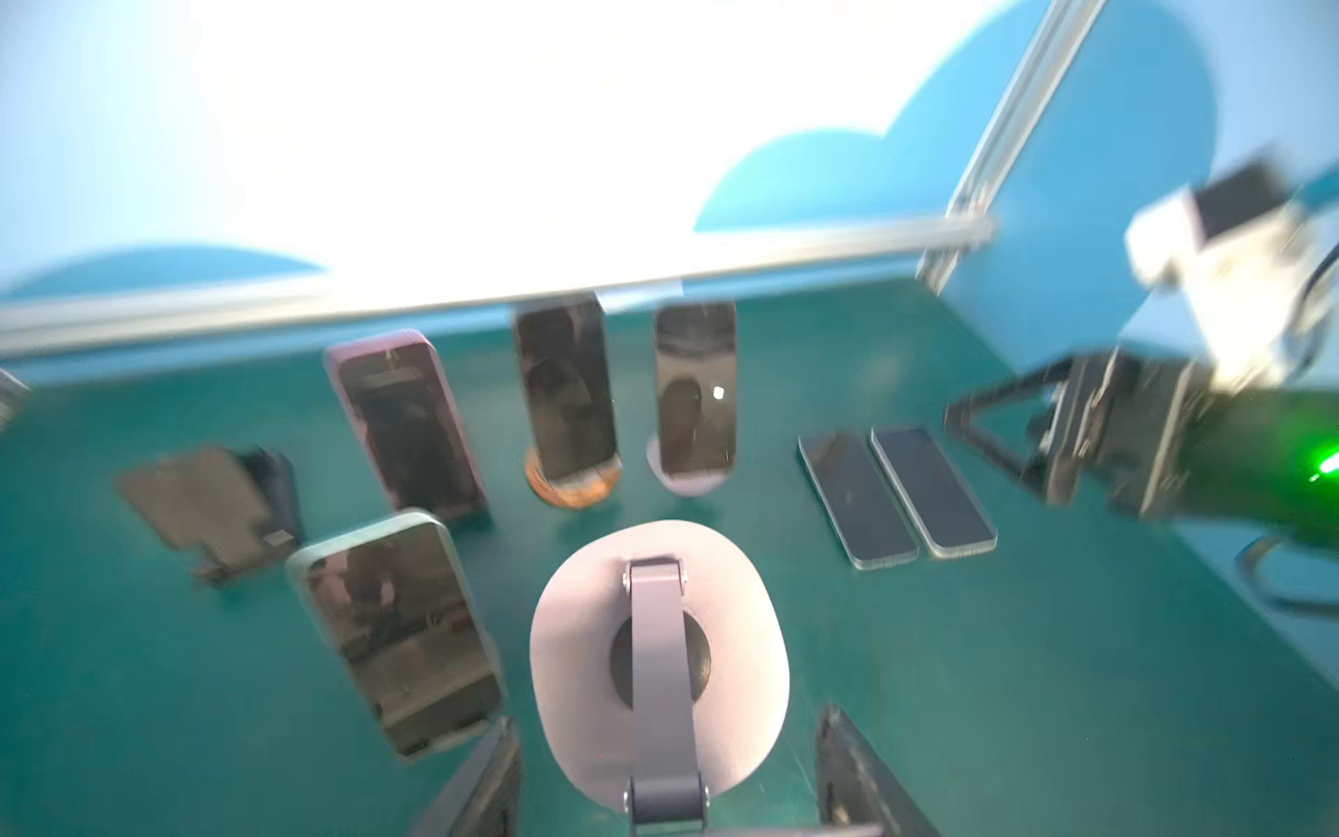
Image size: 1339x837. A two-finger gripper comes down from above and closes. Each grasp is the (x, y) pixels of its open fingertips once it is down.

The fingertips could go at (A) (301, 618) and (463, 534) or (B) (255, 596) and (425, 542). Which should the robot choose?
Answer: A

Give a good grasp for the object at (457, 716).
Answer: [[298, 632], [473, 546]]

